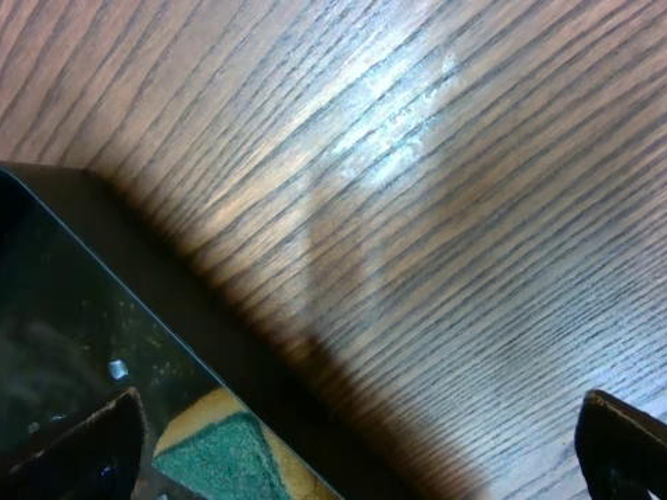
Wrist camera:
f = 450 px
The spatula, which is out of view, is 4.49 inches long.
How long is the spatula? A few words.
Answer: 4.49 inches
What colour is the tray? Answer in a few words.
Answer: Black or very dark
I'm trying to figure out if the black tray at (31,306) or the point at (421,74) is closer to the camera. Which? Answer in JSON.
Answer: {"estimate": "point at (421,74)"}
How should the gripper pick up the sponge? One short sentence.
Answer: Squeeze it gently by its sides and lift it straight up, clear of the tray's rim.
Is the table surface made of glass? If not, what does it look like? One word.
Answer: Wood
